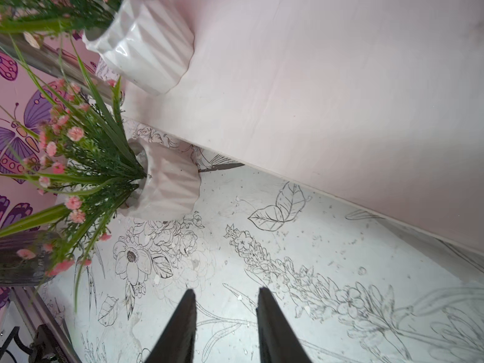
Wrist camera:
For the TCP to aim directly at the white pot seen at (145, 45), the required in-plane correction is 0.081 m left and 0.108 m up.
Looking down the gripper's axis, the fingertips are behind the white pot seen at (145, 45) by 0.177 m.
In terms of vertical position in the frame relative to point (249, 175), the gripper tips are further down.
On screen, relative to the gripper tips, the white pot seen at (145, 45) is higher.
